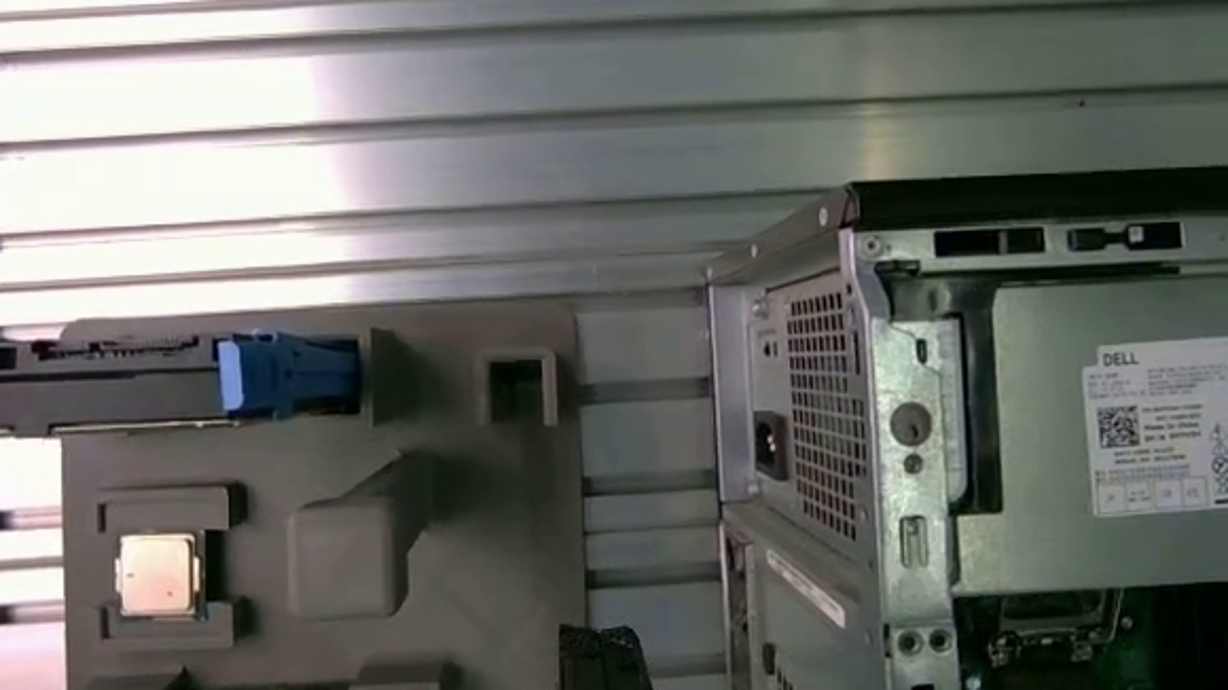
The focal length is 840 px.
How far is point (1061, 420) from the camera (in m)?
0.205
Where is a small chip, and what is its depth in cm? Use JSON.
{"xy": [157, 564], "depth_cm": 33.6}
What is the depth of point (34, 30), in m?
0.363
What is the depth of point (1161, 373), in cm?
20.6
